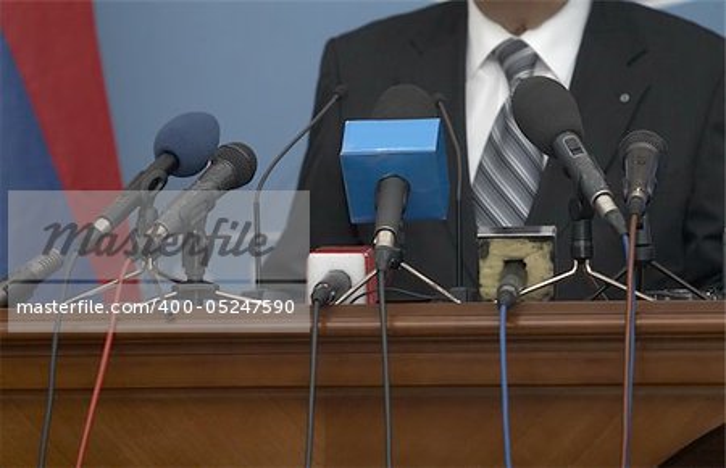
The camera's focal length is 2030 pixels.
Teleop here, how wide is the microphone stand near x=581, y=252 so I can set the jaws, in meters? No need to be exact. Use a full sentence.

The microphone stand near x=581, y=252 is approximately 0.18 meters in width.

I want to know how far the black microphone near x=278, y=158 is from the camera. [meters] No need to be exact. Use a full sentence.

Relative to the camera, the black microphone near x=278, y=158 sits at a depth of 3.22 meters.

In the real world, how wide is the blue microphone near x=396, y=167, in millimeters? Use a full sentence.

The width of the blue microphone near x=396, y=167 is 152 millimeters.

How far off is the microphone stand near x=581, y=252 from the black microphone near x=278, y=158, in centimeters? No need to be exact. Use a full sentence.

distance from the black microphone near x=278, y=158 to the microphone stand near x=581, y=252 is roughly 62 centimeters

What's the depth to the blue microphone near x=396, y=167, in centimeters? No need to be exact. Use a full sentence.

From the viewpoint of this photo, the blue microphone near x=396, y=167 is 283 centimeters away.

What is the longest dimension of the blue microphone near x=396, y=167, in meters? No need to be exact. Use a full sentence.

Judging from the image, the blue microphone near x=396, y=167 is about 0.26 meters long.

